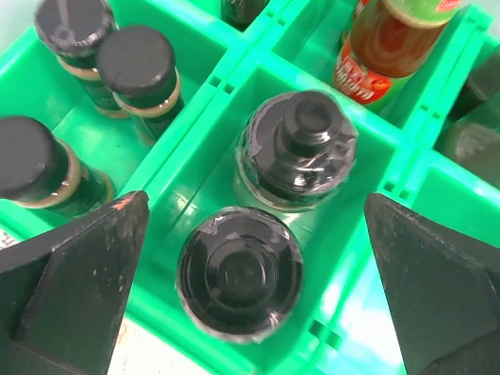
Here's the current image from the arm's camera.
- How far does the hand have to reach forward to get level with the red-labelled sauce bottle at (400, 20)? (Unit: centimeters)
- Roughly 10.5cm
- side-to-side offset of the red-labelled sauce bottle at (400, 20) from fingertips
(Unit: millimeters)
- Right: 77mm
